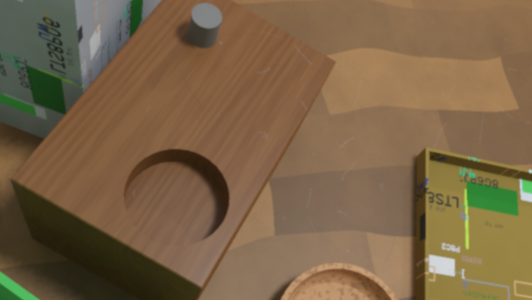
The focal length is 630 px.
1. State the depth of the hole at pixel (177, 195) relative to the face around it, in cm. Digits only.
1.2
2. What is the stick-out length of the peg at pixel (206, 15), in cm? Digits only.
1.4
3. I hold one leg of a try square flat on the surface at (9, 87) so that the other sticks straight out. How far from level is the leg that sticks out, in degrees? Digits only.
0
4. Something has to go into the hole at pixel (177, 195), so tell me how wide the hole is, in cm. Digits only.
3.9
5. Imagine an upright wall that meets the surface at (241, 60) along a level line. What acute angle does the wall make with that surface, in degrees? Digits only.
90
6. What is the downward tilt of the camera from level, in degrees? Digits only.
62
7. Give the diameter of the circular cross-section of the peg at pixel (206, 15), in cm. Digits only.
1.2
